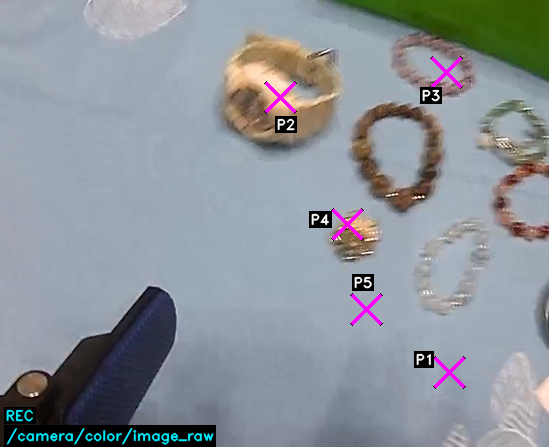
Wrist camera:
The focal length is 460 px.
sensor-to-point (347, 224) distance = 9 inches
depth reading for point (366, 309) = 9 inches
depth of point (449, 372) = 8 inches
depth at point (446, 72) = 11 inches
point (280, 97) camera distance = 9 inches
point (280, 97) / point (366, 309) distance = 4 inches
